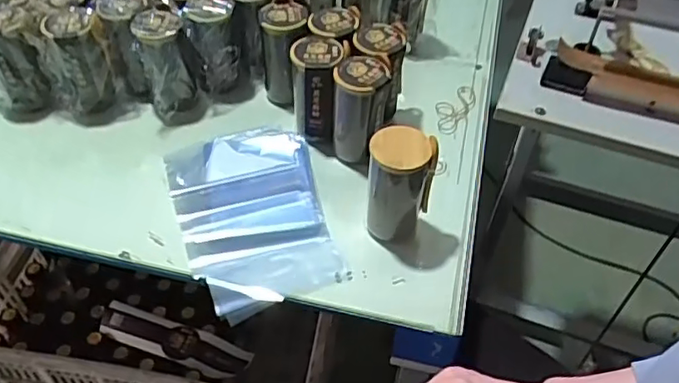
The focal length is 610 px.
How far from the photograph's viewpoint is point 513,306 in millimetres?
1291

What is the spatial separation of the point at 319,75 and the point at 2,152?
42.3 centimetres

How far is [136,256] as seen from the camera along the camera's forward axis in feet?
2.331

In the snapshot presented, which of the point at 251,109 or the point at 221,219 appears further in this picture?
the point at 251,109

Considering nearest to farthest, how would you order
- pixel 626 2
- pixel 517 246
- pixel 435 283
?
pixel 626 2, pixel 435 283, pixel 517 246

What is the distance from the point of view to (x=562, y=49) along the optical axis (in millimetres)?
678

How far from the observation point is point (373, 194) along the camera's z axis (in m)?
0.758

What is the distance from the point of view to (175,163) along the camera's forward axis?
805mm

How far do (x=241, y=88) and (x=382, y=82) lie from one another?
26.1cm

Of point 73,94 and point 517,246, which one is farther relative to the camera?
point 517,246

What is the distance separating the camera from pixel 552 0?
811 millimetres

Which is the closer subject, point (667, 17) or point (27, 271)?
point (667, 17)

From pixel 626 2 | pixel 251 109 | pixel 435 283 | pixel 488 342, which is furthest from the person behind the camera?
pixel 251 109

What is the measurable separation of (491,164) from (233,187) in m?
0.484

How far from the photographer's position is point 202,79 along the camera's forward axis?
0.877 m

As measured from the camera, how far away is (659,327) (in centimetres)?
131.3

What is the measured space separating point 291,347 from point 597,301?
0.703 m

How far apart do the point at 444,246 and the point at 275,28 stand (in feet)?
1.205

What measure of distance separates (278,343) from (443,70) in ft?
2.001

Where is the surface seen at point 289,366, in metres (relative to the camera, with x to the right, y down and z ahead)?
(-0.100, 0.349, 1.213)

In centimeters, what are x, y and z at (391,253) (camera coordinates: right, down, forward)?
(6.2, 7.3, 72.2)

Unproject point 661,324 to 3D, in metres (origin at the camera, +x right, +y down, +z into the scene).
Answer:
(0.698, 0.287, 1.320)

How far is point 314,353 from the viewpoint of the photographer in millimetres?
970
